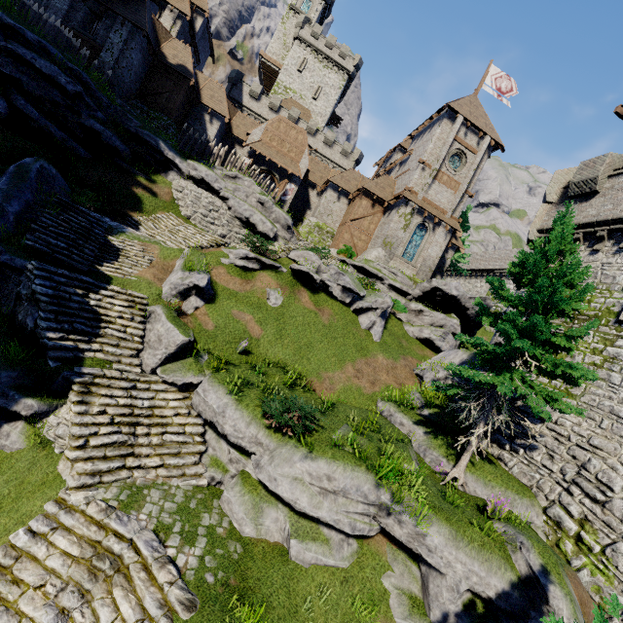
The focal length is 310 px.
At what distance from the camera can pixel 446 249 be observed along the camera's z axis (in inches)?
1315

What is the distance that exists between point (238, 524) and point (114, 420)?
189 inches

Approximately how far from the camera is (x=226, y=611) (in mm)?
6426

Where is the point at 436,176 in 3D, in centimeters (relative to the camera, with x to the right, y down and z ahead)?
(1164, -1254, 2898)

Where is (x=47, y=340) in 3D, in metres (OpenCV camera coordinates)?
(-8.10, 0.88, 9.55)

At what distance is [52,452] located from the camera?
8.41 m

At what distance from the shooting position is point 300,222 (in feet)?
116

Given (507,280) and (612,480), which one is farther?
(507,280)

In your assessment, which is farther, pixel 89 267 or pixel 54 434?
pixel 89 267

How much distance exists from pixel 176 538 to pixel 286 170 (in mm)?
31687

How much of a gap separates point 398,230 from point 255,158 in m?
16.0

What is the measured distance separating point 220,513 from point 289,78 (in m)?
59.0

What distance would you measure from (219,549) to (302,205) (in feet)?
109

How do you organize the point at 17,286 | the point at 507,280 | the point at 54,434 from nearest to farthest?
the point at 54,434 → the point at 17,286 → the point at 507,280

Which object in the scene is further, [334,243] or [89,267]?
[334,243]

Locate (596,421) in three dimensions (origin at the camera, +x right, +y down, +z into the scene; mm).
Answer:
(10126, 3929, 11078)

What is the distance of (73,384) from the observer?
948 cm

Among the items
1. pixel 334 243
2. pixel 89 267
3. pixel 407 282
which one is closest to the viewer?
pixel 89 267

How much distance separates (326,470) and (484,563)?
4.17 metres

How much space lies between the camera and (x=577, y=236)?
1455 cm

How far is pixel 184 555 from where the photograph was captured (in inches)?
287

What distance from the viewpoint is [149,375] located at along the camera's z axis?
37.4 feet

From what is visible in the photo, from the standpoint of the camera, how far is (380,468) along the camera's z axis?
8.59 metres
